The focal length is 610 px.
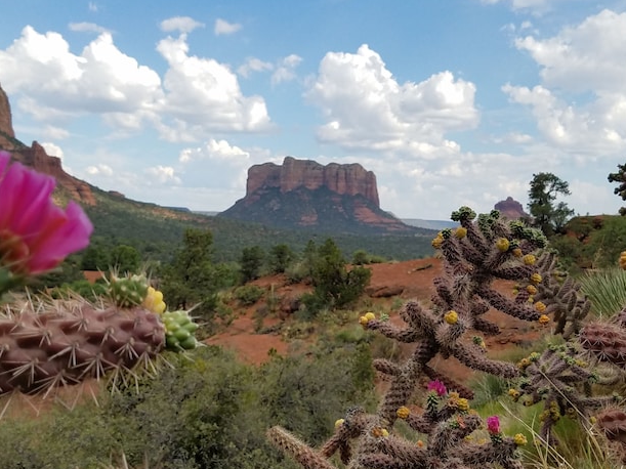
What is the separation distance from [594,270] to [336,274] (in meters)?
16.7

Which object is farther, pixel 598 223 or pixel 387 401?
pixel 598 223

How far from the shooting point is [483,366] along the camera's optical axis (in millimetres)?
3849

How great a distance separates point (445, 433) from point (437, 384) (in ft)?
1.41

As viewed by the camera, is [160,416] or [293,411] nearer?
[160,416]

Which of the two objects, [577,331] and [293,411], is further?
[293,411]

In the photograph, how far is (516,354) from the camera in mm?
11987

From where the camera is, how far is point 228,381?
9.53m

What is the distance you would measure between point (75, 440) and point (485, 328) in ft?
19.2

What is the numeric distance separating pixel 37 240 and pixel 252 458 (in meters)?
7.79

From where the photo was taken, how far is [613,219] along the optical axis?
58.5 feet

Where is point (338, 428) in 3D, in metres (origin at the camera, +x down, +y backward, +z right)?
(1.40, -4.37, 0.19)

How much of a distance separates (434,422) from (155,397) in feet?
18.9

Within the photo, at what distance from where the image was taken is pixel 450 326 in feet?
12.4

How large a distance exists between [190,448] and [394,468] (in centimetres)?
569

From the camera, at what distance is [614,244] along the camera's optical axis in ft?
51.0

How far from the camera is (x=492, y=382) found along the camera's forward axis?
9.32 meters

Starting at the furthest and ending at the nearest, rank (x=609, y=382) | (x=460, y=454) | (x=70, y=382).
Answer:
(x=609, y=382)
(x=460, y=454)
(x=70, y=382)

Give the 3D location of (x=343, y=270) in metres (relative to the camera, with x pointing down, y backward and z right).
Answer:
(1.63, -27.22, 1.38)

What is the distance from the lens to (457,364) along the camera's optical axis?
15311 millimetres

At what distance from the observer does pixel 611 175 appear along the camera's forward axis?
250 inches

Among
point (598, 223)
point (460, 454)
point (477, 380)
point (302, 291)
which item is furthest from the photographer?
point (302, 291)

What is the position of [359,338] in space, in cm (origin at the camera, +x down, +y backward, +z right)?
(335, -1960, 149)
